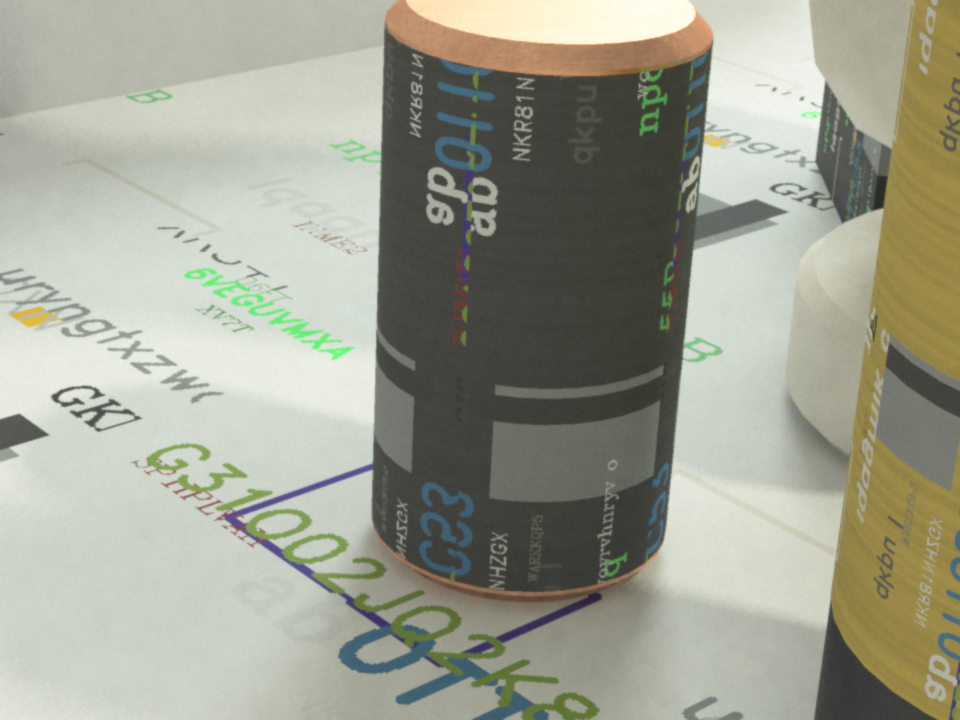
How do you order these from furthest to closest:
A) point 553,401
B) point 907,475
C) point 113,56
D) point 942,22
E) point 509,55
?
point 113,56
point 553,401
point 509,55
point 907,475
point 942,22

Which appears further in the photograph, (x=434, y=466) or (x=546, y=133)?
(x=434, y=466)

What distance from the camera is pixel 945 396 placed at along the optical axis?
0.310 meters

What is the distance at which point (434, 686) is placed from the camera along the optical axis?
400 millimetres

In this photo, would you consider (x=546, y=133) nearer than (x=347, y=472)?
Yes

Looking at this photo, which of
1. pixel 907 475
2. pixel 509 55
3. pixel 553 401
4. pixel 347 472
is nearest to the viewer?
pixel 907 475

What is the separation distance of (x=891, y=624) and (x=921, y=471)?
0.029 m

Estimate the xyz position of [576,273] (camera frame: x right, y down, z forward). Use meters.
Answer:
(0.019, -0.017, 0.395)

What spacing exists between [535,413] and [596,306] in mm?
26

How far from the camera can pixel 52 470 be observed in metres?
0.474

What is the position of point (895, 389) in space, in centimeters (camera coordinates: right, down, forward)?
(6.6, 0.5, 32.2)

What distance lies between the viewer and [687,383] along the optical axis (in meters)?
0.533

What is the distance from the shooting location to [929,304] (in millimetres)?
310

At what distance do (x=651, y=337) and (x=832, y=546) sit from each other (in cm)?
8.0

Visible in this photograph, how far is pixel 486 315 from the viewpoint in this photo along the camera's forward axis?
40.0 cm

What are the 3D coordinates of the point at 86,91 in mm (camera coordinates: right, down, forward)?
(-141, -96, 724)

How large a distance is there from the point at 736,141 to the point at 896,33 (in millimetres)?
240

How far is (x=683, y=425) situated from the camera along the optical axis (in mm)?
510

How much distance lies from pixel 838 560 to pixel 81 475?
0.643 feet

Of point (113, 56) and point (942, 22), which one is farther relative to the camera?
point (113, 56)

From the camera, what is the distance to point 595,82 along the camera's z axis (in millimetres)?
379

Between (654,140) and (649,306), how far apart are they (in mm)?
36

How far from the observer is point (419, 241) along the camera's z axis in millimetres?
402
